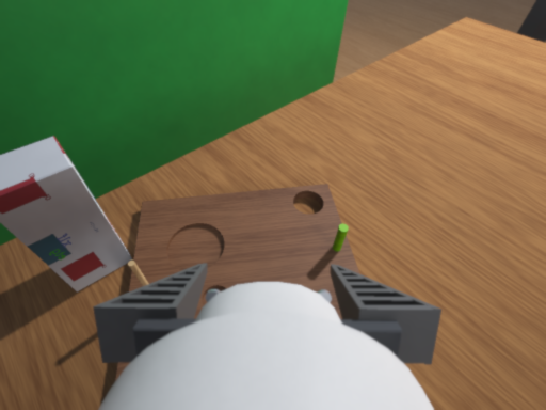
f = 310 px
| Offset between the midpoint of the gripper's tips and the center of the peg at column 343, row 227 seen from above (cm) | 9.9 |
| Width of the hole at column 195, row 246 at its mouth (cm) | 5.2 |
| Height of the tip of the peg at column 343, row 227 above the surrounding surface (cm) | 3.2 |
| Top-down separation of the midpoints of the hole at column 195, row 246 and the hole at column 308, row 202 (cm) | 12.0 |
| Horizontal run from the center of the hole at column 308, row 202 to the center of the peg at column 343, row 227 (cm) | 5.9 |
